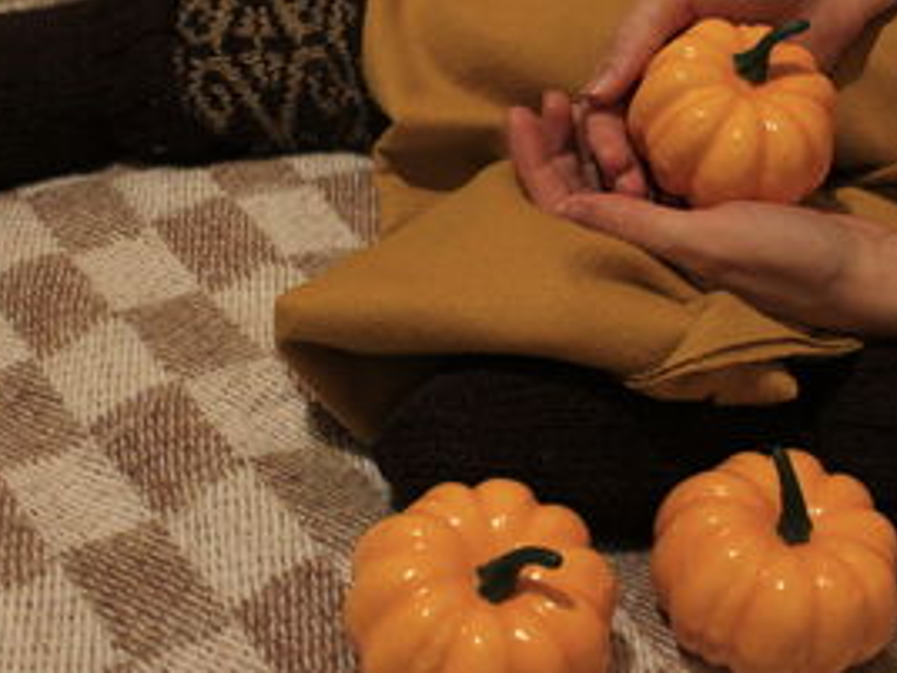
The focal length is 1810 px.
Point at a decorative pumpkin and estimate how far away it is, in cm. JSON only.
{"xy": [480, 587], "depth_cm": 62.6}
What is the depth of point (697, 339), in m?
0.683
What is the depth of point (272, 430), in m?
0.754
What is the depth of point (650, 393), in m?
0.698
